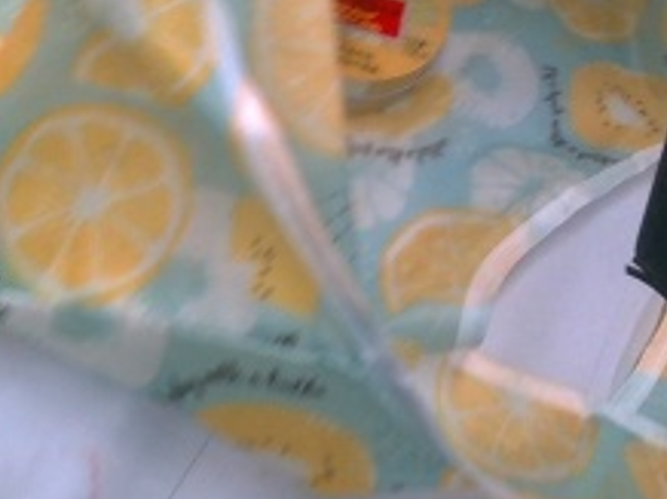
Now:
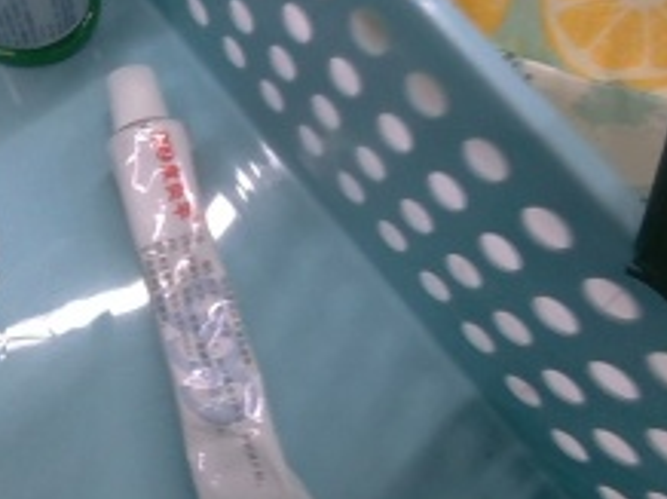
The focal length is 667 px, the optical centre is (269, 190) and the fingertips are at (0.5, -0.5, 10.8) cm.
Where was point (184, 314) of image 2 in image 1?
out of view
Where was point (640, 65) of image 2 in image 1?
[97, 277]
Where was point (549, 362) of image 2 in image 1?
out of view
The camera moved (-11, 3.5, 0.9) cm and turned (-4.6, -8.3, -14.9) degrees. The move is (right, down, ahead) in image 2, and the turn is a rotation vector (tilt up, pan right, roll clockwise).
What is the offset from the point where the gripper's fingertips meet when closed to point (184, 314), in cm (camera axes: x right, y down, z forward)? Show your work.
Same point in image 1: out of view, so can't triangulate
Depth by eye ≈ 14.4 cm
Right of the camera = (x − centre x) × depth ÷ focal length = (184 − 269) × 14.4 ÷ 667 = -1.8 cm
Down from the camera = (y − centre y) × depth ÷ focal length = (314 − 190) × 14.4 ÷ 667 = 2.7 cm
Offset = (right, down, depth) − fingertips = (-1.8, 2.7, 14.4) − (0.5, -0.5, 10.8) = (-2.3, 3.2, 3.6) cm
Between the fingers? no
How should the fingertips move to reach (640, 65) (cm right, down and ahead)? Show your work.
Same point in image 1: (97, 277)
Lens distortion: small
Corrected for the turn = (97, 277) rotated by (4.6, 8.3, 14.9) degrees = (188, 189)
Shift in x = 188 − 640 = -452 px
Pixels from centre = 188 − 269 = -81 px
Depth = (focal length × move right − pixels from centre × move ahead) ÷ shift = (667 × (-11) − (-81) × 0.9) ÷ (-452) = (-7337 − (-72.9)) ÷ (-452) = -7264.1 ÷ (-452) = 16.1 cm
Right of the camera = (x − centre x) × depth ÷ focal length = (640 − 269) × 16.1 ÷ 667 = 9.0 cm
Down from the camera = (y − centre y) × depth ÷ focal length = (65 − 190) × 16.1 ÷ 667 = -3.0 cm
Offset = (right, down, depth) − fingertips = (9.0, -3.0, 16.1) − (0.5, -0.5, 10.8) = (8.5, -2.5, 5.3) cm
Between the fingers? no
